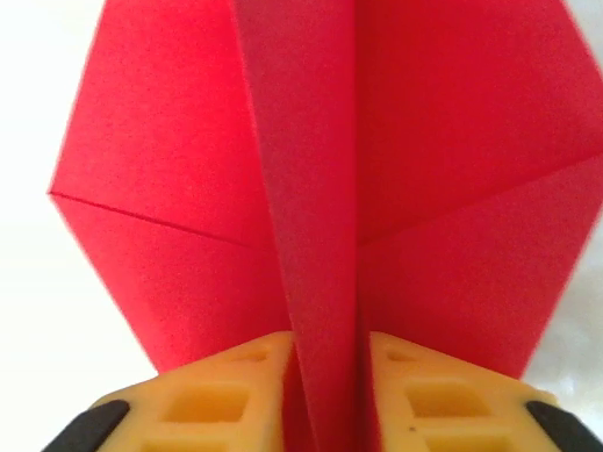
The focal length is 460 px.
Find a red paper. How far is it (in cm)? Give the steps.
Location: (397, 143)
Edges: (83, 74), (589, 229)
Span in pixels = sqrt((589 - 83)^2 + (229 - 74)^2) = 529 px
True span ≈ 10.7 cm
Distance from the camera = focal length * true span / span in pixels = 460 * 10.7 / 529 = 9.3 cm
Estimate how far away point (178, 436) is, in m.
0.06
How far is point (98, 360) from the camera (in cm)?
11.2
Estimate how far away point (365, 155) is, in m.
0.09
